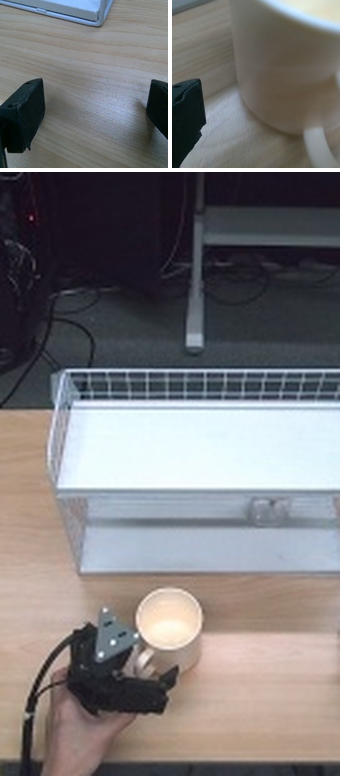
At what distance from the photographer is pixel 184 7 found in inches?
6.99

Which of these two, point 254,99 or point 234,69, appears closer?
point 254,99

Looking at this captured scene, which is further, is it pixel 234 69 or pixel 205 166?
pixel 234 69

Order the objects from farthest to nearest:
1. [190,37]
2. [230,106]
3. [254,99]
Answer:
[190,37], [230,106], [254,99]

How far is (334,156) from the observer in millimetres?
123

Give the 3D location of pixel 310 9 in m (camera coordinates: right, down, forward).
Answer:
(0.030, -0.041, 0.108)

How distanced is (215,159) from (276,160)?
0.036m

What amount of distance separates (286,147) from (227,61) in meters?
0.075

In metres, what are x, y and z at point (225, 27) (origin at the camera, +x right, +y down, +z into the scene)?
(-0.025, -0.047, 0.173)

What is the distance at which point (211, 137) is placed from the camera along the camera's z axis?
0.424 ft

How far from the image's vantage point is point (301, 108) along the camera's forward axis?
0.100 m

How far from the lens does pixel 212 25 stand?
0.569 feet

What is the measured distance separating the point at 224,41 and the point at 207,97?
49 mm

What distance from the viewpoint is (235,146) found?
127mm

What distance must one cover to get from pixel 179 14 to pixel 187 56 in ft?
0.152

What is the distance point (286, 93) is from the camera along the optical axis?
0.306 feet

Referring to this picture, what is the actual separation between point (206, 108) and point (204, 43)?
55 mm

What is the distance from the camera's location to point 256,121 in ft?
0.439

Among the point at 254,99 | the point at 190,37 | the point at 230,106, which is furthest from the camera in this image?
the point at 190,37

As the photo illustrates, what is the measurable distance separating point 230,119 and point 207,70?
0.042m

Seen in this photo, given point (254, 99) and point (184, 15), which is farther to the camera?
point (184, 15)

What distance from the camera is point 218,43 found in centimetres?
16.4

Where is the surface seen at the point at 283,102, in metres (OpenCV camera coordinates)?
(0.014, 0.009, 0.101)
